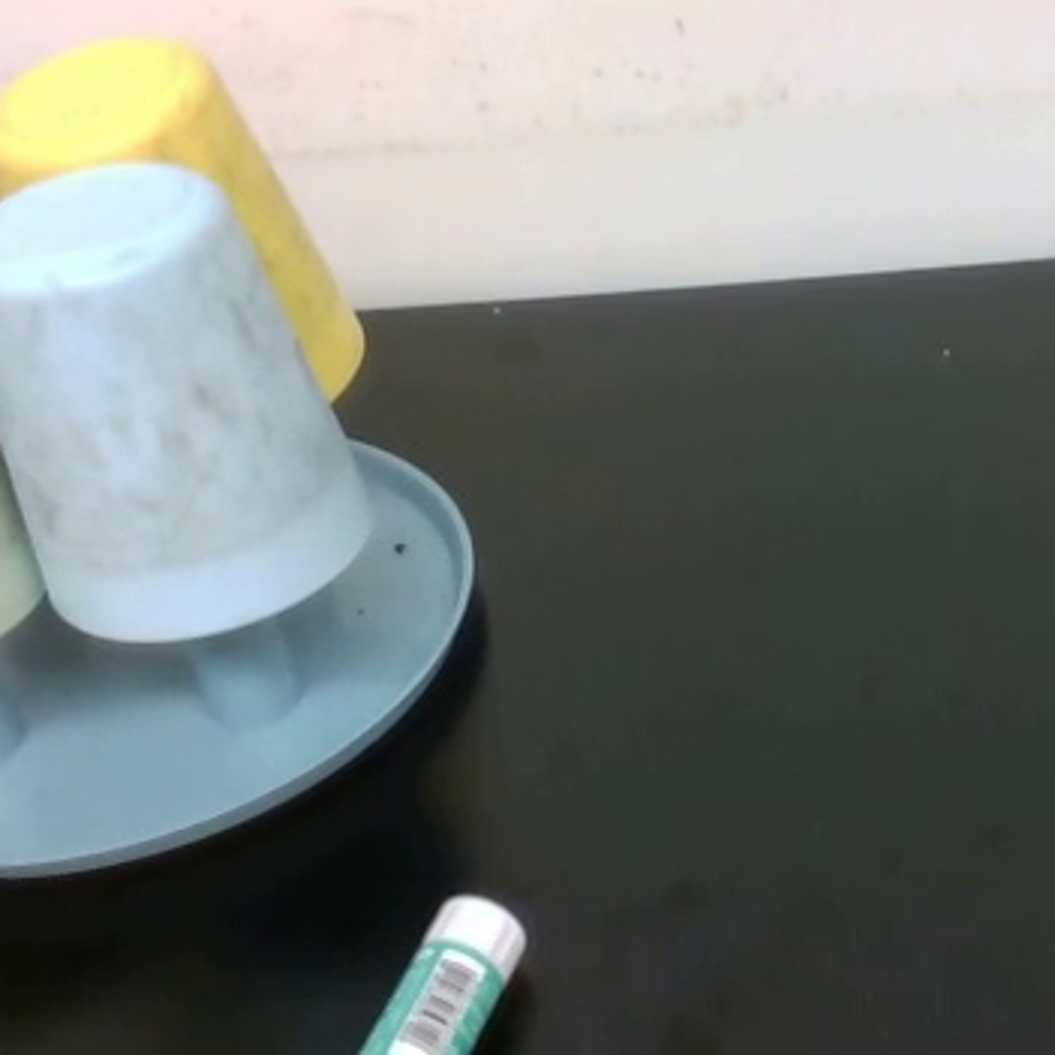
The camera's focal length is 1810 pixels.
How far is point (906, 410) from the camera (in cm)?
50.8
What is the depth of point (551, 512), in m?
0.48
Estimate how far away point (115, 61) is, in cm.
37.9
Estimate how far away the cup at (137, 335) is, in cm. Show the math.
True size ≈ 9.1 cm
Endpoints: (83, 171), (236, 630)
Size in the image = √((236 − 83)² + (630 − 171)²) = 484 px
Depth = focal length × true size ÷ size in the image = 1810 × 9.1 ÷ 484 = 34.0 cm
